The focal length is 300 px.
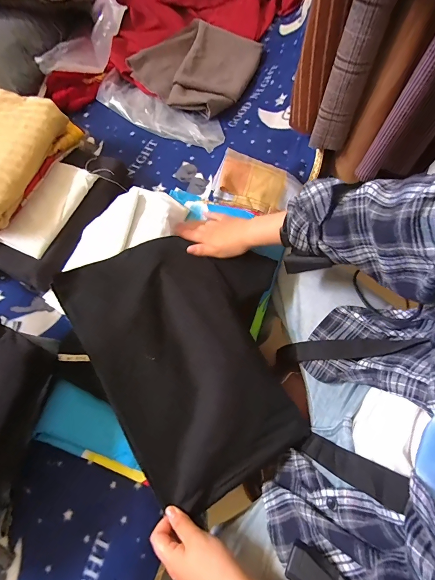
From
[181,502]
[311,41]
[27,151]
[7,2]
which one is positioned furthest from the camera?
[7,2]

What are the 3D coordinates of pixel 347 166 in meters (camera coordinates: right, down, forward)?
(0.275, -0.261, 0.628)

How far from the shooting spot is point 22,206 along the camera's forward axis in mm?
539

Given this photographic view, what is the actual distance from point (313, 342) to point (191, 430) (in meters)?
0.232

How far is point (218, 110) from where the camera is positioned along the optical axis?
68.4 cm

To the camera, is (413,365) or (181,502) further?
(181,502)

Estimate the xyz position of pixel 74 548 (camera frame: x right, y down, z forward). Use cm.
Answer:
(-19.1, 34.4, 39.5)

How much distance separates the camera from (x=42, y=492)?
418 millimetres

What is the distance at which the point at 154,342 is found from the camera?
0.440 m

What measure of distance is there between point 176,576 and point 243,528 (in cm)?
11.0

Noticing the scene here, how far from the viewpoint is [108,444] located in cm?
41.4

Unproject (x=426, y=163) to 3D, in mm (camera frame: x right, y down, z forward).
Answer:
(430, -261, 609)

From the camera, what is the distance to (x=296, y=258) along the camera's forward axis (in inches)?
17.44

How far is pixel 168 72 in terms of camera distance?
723 mm

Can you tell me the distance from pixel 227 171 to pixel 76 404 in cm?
47.3

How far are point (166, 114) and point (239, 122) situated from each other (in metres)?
0.175

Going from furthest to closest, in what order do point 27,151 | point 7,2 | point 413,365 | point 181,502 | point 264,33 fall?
point 264,33 → point 7,2 → point 27,151 → point 181,502 → point 413,365

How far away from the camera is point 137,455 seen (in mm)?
401

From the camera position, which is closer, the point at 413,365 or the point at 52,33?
the point at 413,365

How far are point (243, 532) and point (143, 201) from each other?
551mm

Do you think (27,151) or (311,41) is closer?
(311,41)

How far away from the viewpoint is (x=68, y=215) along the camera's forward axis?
540mm

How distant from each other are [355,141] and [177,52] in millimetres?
532
